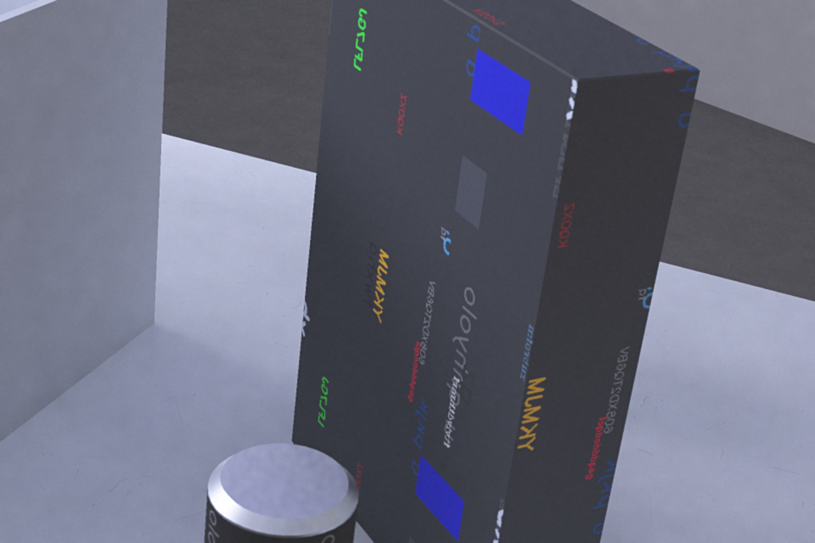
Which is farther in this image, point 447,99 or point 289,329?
point 289,329

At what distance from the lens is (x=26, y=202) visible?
714mm

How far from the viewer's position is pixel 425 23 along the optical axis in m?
0.604

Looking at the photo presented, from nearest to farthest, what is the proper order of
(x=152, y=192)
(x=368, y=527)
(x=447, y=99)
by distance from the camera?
(x=447, y=99), (x=368, y=527), (x=152, y=192)

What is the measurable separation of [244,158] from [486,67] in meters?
0.559

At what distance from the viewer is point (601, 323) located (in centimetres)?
58.1

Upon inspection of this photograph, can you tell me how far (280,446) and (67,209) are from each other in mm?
264

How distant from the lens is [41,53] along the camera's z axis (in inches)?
27.21

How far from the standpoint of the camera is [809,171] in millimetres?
3250

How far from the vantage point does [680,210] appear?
2978mm

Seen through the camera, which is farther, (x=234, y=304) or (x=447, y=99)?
(x=234, y=304)

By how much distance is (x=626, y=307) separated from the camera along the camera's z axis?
0.584 meters

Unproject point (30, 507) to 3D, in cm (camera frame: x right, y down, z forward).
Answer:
(-17.9, 11.2, 70.6)

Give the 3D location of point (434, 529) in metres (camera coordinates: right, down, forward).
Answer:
(0.012, 0.114, 0.656)

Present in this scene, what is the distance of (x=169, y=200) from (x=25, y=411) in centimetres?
28.9

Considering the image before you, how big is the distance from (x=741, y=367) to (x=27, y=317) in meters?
0.428

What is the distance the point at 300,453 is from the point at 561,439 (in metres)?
0.120

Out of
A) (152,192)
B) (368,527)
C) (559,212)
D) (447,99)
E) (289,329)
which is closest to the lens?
(559,212)

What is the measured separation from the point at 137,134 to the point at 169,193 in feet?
0.796

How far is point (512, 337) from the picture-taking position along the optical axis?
22.79 inches

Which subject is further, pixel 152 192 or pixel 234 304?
pixel 234 304

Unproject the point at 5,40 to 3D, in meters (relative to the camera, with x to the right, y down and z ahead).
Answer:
(-0.179, -0.103, 0.663)

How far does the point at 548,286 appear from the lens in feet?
1.829
